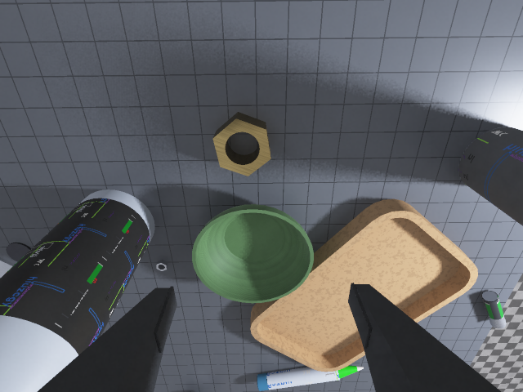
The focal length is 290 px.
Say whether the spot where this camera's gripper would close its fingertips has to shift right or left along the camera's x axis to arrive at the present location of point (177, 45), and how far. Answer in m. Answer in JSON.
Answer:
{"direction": "left", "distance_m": 0.057}

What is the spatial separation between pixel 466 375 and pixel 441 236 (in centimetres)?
21.0

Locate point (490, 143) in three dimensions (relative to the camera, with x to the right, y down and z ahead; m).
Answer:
(0.167, -0.038, 0.212)

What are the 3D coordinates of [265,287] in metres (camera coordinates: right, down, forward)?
(0.003, 0.087, 0.275)

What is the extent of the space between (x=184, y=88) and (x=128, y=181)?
94 mm

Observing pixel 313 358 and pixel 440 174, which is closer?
pixel 440 174

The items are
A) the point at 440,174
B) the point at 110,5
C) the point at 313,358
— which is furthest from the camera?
the point at 313,358

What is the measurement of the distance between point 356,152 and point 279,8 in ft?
0.386

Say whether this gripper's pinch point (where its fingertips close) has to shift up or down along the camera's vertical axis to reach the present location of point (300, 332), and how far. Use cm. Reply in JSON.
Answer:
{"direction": "down", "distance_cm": 12.0}

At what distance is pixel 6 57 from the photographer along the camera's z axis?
7.83 inches

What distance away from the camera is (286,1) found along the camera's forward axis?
18.5 centimetres

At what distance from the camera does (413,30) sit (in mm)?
193

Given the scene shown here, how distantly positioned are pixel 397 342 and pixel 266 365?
343 millimetres

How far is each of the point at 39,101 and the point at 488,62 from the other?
0.321 m

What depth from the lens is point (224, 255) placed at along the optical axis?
0.275 meters

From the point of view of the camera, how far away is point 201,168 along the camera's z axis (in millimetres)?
240

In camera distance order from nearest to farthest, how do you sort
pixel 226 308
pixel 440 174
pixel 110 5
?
pixel 110 5, pixel 440 174, pixel 226 308

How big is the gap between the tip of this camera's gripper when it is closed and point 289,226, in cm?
14.4

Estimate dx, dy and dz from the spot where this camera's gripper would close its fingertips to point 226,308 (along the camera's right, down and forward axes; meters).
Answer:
(-0.039, 0.086, 0.209)

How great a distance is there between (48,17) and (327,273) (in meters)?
0.300

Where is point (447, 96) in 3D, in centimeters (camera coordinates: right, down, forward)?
(13.7, -7.3, 21.4)

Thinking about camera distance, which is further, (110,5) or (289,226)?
(289,226)

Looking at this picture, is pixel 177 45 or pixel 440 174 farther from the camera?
pixel 440 174

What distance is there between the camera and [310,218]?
26.5cm

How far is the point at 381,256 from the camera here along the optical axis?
0.930ft

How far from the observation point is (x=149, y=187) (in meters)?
0.248

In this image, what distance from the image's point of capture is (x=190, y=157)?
0.235 meters
